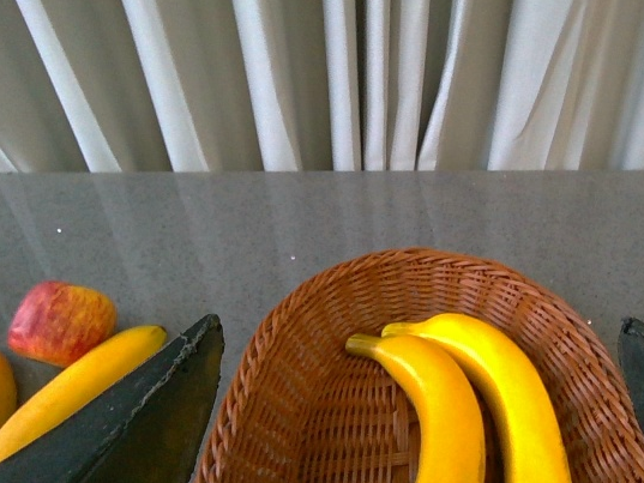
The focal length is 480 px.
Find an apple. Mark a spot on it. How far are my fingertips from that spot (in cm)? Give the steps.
Where the fingertips would meet: at (419, 330), depth ≈ 10.0 cm
Apple: at (62, 319), depth ≈ 35.7 cm
Ahead = object depth − fingertip depth = 35.7 − 10.0 = 25.7 cm
Right of the fingertips ≈ -24.8 cm
Down from the fingertips ≈ 5.0 cm
Total distance = √(ahead² + right² + down²) = √(25.7² + (-24.8)² + 5.0²) = 36.1 cm
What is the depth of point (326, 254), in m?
0.510
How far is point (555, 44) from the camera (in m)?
0.535
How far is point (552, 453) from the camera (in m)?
0.268
